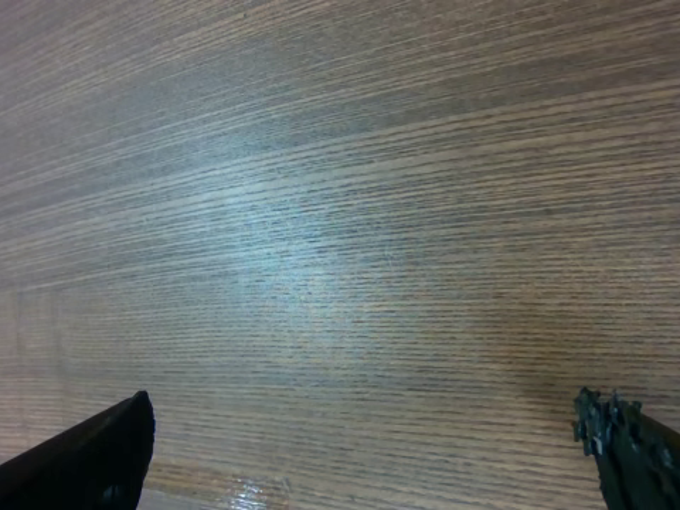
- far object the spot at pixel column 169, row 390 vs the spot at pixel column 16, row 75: The spot at pixel column 16, row 75
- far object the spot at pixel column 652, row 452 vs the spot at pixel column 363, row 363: The spot at pixel column 363, row 363
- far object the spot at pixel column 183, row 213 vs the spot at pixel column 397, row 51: The spot at pixel column 183, row 213
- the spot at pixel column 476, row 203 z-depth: 16.2 centimeters
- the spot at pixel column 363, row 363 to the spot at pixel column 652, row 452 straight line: 12.0 centimeters
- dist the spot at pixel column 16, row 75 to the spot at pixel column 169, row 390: 22.0 centimeters
